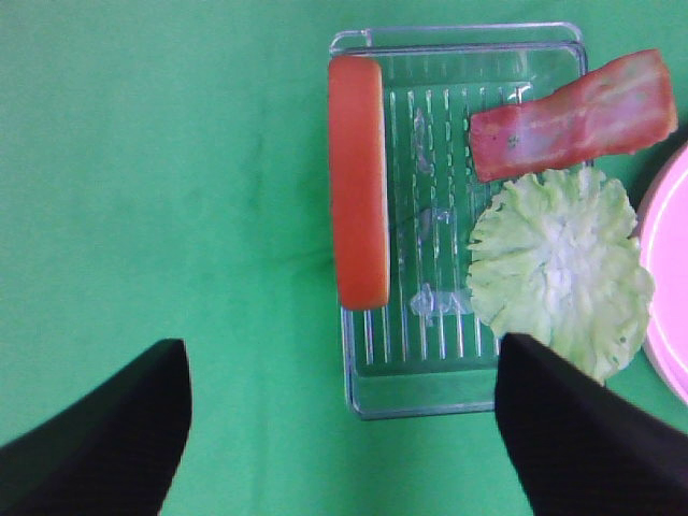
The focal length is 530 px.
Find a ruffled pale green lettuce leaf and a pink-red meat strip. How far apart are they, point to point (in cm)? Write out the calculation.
Ruffled pale green lettuce leaf: at (559, 270), depth ≈ 30.0 cm
Pink-red meat strip: at (576, 113), depth ≈ 28.3 cm
Gap in the image plane ≈ 8.4 cm
Depth gap = 30.0 − 28.3 = 1.7 cm
Distance = √(gap in the image plane² + depth gap²) = √(8.4² + 1.7²) = 8.6 cm
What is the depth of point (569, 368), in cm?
9.8
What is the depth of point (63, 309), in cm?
30.4
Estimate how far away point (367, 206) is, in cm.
19.0
